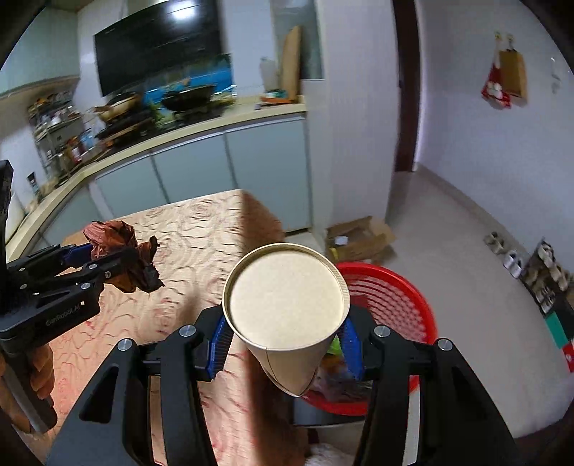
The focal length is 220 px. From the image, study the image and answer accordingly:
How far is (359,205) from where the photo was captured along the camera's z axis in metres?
0.984

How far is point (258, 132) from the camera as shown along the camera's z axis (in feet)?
3.022

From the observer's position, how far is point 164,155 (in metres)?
0.860

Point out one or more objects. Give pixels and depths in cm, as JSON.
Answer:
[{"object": "tan paper cup", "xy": [287, 308], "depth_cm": 8.6}, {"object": "red basket", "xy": [395, 298], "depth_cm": 28.6}, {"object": "open cardboard box", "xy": [359, 237], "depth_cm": 101.4}, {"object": "paper ball", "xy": [114, 237], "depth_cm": 13.6}]

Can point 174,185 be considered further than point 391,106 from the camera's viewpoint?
Yes

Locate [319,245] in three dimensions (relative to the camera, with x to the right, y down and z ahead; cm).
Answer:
(20.1, 5.7, 128.3)

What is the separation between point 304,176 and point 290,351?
1.117m

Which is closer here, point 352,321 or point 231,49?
point 352,321

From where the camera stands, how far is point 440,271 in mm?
1018

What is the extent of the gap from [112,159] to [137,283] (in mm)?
1023

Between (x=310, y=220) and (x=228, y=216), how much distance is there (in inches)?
37.48

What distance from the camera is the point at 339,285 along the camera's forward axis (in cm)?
9.3

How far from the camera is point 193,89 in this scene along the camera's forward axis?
0.836 metres

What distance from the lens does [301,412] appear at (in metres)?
0.292

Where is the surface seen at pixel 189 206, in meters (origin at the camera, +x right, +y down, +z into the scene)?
(-0.219, -0.066, 0.471)

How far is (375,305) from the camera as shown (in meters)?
0.323

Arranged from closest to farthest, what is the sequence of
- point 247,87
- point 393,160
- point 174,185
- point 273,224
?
point 273,224
point 393,160
point 174,185
point 247,87

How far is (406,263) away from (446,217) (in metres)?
0.668
